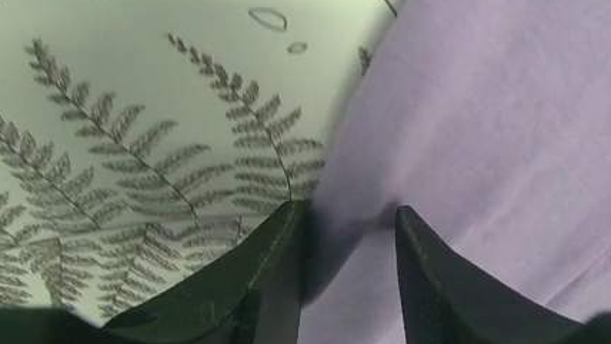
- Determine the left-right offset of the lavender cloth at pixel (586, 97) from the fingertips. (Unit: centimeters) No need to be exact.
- Estimate: 6cm right.
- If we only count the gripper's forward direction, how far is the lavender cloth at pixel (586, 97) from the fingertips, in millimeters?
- That'd be 21mm.
